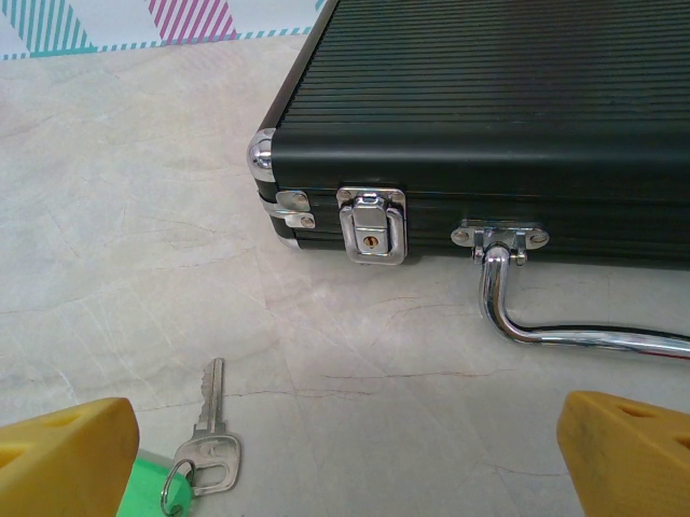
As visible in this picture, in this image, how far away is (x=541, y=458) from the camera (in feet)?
0.462

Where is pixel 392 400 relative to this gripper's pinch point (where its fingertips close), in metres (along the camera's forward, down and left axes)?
(0.068, 0.018, -0.019)

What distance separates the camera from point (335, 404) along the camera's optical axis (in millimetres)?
163

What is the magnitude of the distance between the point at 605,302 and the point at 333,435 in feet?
0.396

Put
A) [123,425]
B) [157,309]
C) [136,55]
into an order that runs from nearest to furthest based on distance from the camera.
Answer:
[123,425] → [157,309] → [136,55]

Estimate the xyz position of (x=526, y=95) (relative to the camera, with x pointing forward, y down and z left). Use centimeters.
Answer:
(15.9, -6.2, -7.0)

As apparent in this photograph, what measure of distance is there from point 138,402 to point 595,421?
16.6cm

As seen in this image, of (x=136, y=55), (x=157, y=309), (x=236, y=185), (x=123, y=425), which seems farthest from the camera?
(x=136, y=55)

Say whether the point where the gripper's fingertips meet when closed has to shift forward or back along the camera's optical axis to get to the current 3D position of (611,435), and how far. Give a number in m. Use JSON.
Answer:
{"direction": "back", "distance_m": 0.017}

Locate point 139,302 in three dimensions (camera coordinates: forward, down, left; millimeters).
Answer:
(210, 21, 100)

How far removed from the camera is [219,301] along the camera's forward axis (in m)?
0.203

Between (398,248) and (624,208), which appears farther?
(398,248)

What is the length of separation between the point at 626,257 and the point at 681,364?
0.042 m

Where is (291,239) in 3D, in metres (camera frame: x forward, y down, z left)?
(0.199, -0.010, 0.023)

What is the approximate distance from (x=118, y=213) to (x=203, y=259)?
0.078 meters

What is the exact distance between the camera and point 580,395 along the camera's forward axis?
0.086 m

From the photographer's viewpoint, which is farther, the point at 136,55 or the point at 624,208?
the point at 136,55

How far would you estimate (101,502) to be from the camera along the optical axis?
3.23 inches

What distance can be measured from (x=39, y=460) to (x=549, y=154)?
0.155 m

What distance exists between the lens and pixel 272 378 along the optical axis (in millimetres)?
173

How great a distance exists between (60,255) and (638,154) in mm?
280

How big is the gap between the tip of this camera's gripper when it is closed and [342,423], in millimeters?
70

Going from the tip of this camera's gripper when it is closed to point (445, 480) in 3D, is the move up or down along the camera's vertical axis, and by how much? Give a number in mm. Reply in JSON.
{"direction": "down", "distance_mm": 39}

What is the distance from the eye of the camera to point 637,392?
149mm

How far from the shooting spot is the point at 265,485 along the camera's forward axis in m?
0.148

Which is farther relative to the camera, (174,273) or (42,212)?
(42,212)

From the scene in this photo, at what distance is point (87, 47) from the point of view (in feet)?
1.553
